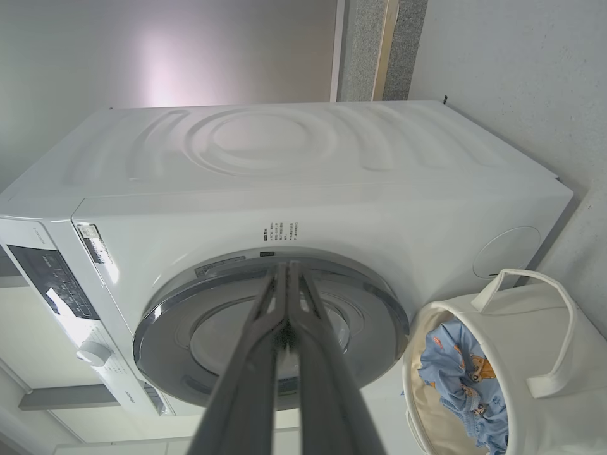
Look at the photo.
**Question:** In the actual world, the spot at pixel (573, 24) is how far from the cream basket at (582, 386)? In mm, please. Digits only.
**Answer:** 512

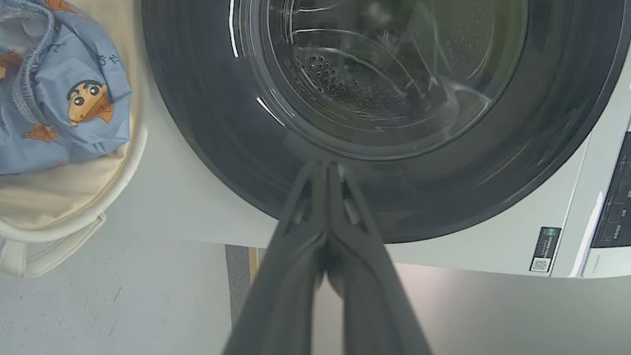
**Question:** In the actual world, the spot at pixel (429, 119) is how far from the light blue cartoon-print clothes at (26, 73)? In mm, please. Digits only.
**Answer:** 385

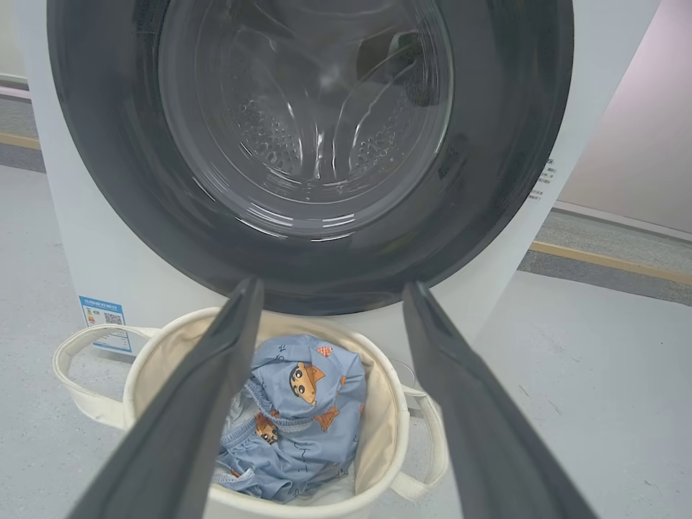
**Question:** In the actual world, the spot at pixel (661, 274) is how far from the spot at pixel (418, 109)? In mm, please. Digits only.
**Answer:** 1249

